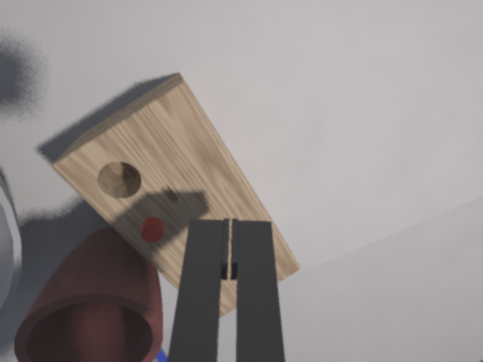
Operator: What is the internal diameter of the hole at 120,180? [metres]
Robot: About 0.02 m.
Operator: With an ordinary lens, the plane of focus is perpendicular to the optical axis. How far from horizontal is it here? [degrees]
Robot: About 28 degrees.
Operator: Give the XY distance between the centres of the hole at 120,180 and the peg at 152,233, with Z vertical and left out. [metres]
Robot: About 0.03 m.
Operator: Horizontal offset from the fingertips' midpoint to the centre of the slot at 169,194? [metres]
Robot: About 0.02 m.
